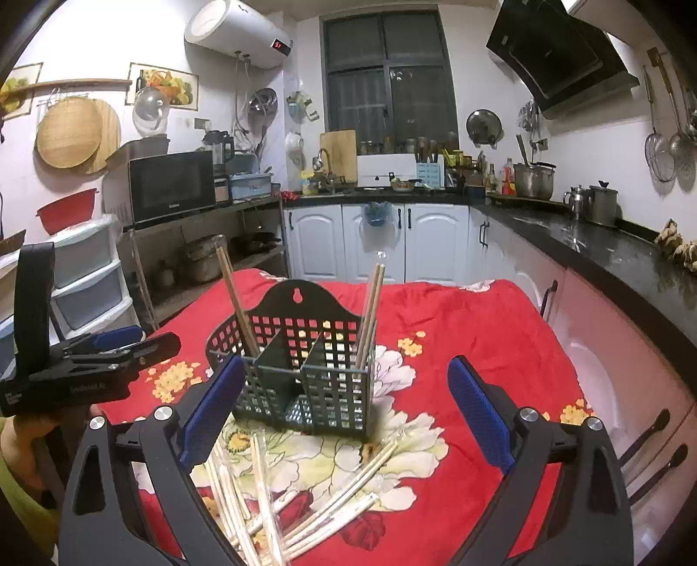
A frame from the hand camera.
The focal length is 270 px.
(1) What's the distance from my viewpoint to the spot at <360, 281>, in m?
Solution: I'd say 1.883 m.
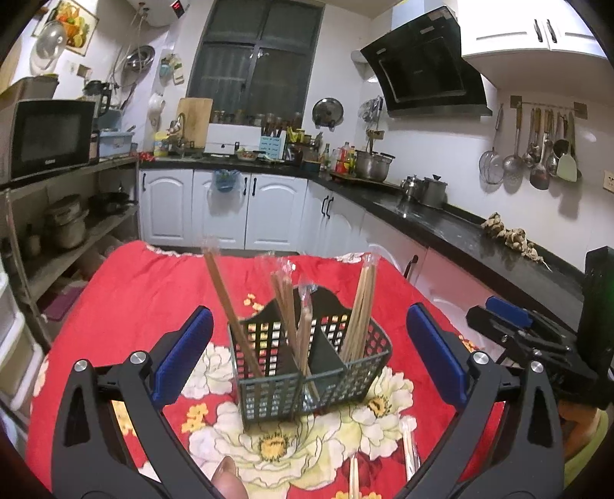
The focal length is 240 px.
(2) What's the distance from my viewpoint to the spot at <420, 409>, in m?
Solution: I'd say 0.256 m.
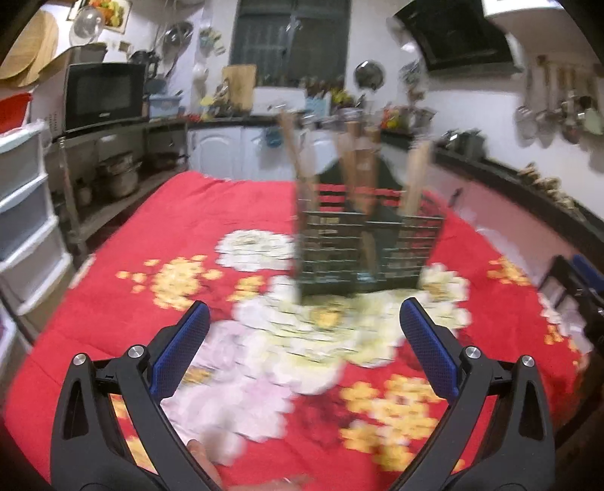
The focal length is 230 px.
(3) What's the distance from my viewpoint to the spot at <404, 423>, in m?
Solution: I'd say 0.132 m.
